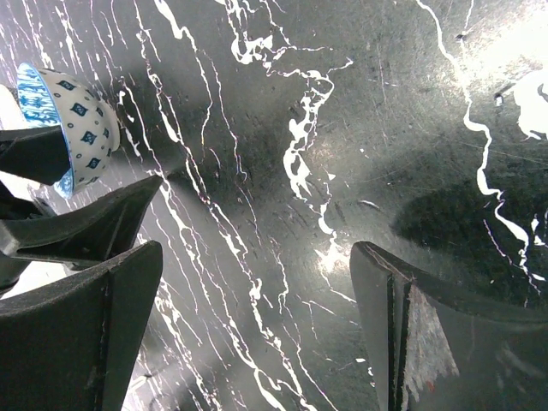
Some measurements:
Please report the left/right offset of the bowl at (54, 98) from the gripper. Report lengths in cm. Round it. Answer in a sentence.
The side-to-side move that centers the gripper on the bowl at (54, 98) is 16 cm to the left.
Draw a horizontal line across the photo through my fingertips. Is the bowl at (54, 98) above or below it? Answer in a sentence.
In the photo, the bowl at (54, 98) is above the fingertips.
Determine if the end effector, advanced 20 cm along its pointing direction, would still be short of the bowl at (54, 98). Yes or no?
no
